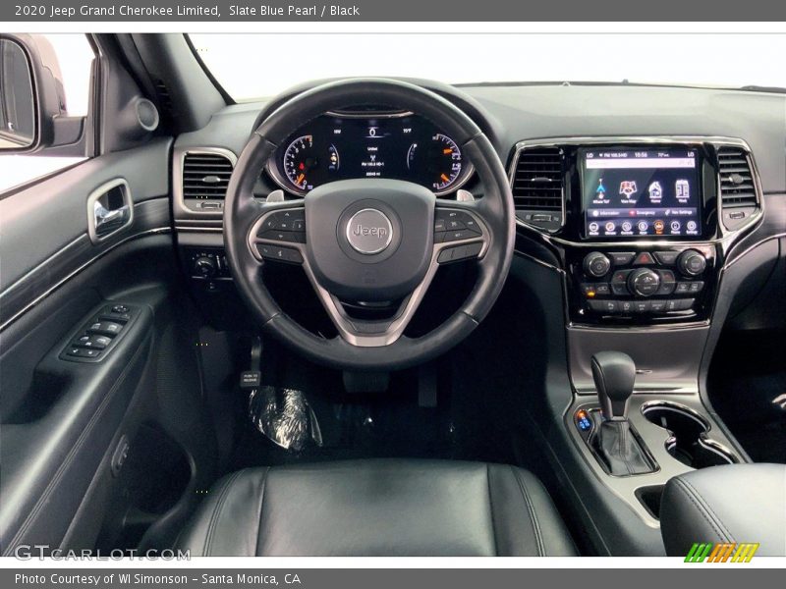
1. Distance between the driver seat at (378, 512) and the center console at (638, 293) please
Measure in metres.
about 0.51 m
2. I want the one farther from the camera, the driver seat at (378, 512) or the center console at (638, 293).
the center console
